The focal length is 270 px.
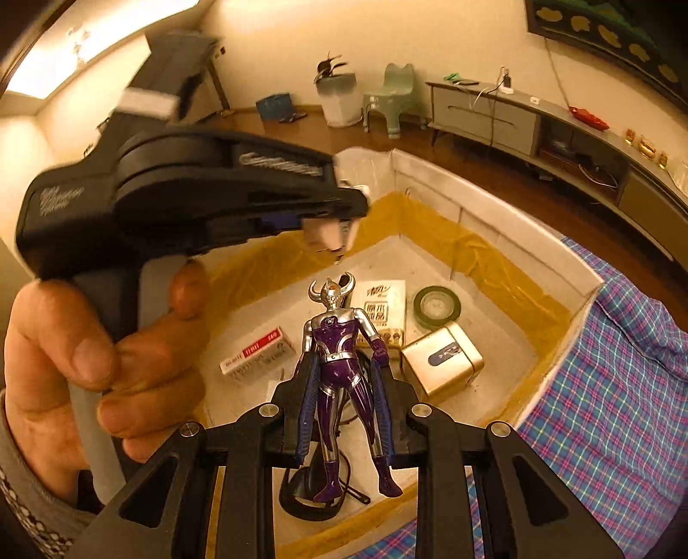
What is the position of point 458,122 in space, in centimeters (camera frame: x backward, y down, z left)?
(-109.6, -89.8, -60.7)

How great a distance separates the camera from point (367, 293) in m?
0.263

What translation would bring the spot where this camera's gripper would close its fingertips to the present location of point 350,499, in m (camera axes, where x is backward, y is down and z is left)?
(-0.037, 0.131, -0.005)

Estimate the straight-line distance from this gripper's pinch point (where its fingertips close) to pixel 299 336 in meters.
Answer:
0.155

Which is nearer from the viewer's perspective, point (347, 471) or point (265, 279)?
point (347, 471)

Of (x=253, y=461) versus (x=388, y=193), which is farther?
(x=388, y=193)

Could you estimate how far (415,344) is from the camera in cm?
19.5

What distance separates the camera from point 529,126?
0.796 m

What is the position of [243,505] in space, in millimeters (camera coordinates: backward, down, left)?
(-40, 46, 21)

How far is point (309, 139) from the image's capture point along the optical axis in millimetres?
1835

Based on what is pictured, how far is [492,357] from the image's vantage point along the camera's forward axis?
0.212 m

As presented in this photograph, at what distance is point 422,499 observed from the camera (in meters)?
0.047

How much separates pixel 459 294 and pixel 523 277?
8.9 centimetres

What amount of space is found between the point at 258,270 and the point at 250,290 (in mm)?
23

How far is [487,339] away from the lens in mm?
223

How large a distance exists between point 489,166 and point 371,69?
1.181m

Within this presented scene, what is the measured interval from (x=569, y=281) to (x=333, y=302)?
153 millimetres

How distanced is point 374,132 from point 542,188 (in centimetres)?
120.7

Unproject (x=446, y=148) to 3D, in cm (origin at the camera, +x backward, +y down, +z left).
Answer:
(-134.3, -86.5, -62.2)

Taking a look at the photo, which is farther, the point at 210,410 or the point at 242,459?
the point at 210,410

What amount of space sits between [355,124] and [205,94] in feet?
12.023

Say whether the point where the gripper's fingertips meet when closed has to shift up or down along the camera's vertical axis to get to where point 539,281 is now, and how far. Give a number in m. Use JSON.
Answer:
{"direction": "up", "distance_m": 0.044}

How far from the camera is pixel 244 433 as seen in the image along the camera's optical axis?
0.064m

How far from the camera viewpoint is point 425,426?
6.8 centimetres

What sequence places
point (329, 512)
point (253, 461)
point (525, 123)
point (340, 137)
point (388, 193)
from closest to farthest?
point (253, 461) → point (329, 512) → point (388, 193) → point (525, 123) → point (340, 137)

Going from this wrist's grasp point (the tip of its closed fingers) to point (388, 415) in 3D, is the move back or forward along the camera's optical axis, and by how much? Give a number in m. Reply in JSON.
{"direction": "back", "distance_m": 0.051}

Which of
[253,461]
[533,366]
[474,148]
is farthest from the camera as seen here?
[474,148]
